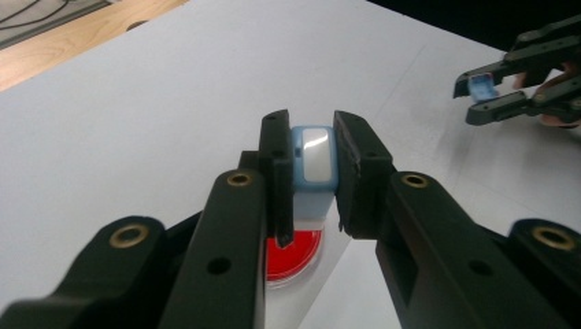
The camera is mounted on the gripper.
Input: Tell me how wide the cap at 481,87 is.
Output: 1.9 centimetres.
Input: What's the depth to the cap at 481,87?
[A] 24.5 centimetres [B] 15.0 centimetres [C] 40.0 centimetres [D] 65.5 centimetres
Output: A
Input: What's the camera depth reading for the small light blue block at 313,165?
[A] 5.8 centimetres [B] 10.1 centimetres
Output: B
